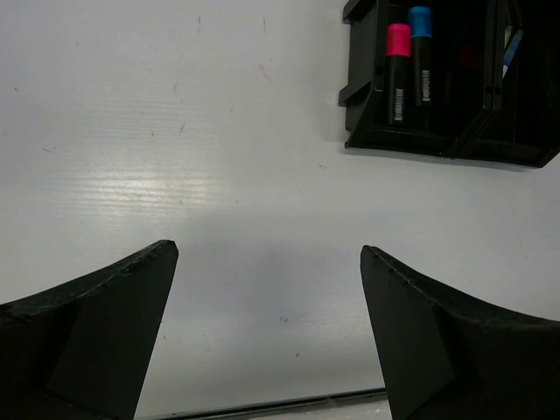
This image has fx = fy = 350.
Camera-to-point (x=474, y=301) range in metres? 0.086 m.
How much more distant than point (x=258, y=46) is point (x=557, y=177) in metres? 0.087 m.
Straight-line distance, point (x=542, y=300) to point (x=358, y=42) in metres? 0.382 m.
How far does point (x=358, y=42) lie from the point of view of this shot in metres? 0.336 m.
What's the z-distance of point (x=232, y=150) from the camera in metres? 0.335 m.
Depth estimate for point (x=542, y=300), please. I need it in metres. 0.423 m.
